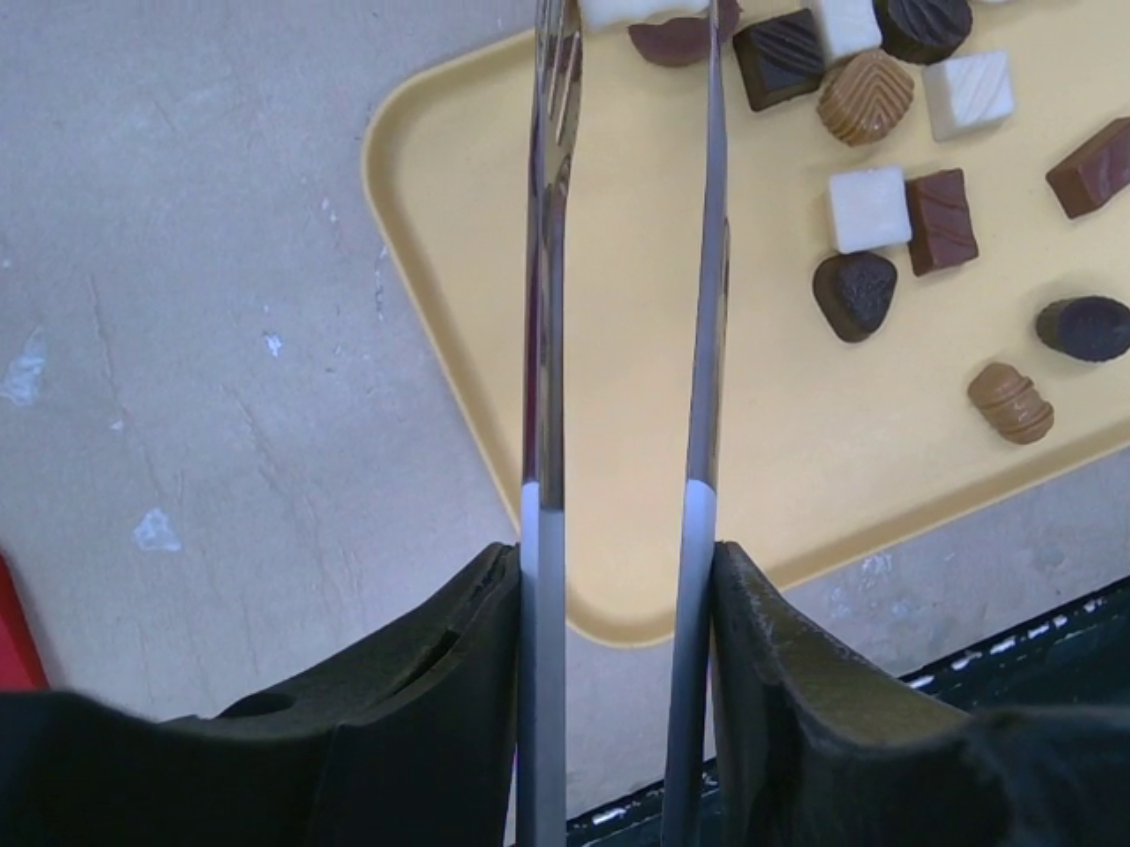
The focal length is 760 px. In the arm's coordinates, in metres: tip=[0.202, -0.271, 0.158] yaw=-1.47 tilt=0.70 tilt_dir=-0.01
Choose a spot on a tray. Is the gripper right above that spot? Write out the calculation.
Tray: at (606, 352)
Going straight down, the gripper lands at: (601, 446)
Error right in the picture ≈ 0.003 m
Error up in the picture ≈ 0.036 m
Picture right, in the arm's axes = (cos(yaw), sin(yaw)) = (cos(-1.47), sin(-1.47)) = (0.101, -0.995)
Picture up, in the arm's axes = (-sin(yaw), cos(yaw)) = (0.995, 0.101)
Move = error right · picture right + error up · picture up = 0.003 · (0.101, -0.995) + 0.036 · (0.995, 0.101) = (0.036, 0.001) m
Target = tip + move = (0.202, -0.271) + (0.036, 0.001) = (0.238, -0.270) m
Length of the move = √(0.036² + 0.001²) = 0.036 m
Lined up (within 0.02 m)? 0.036 ≥ 0.02, so no
